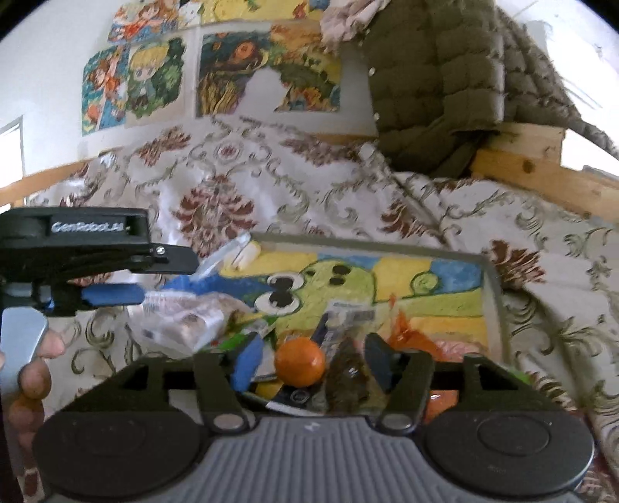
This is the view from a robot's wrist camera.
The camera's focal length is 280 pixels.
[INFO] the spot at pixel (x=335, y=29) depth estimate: 71cm
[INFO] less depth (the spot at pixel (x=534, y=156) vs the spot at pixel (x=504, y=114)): the spot at pixel (x=534, y=156)
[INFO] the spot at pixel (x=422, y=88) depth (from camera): 57cm
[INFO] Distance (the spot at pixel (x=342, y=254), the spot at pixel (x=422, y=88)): 51cm
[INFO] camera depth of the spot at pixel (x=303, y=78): 89cm
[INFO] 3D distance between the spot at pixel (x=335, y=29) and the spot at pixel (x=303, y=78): 23cm
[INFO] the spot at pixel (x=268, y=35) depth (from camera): 80cm
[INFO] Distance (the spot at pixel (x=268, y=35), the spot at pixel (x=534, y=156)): 97cm
